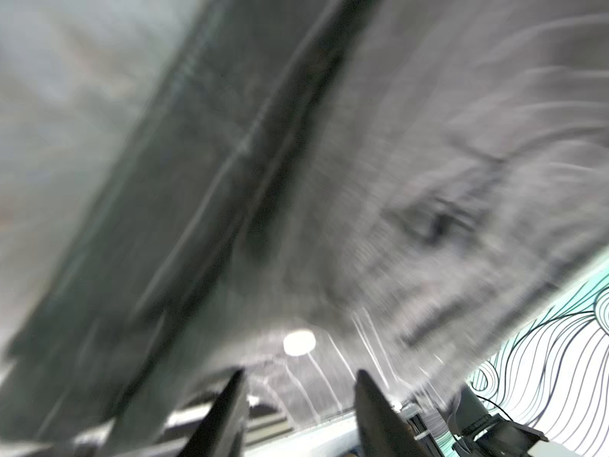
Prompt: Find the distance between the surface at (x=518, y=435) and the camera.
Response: 0.348 metres

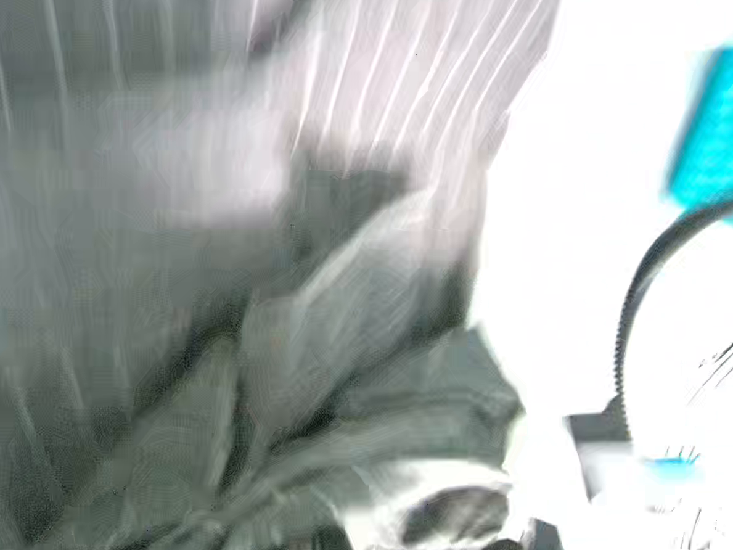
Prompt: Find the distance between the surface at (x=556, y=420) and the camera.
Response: 0.183 metres

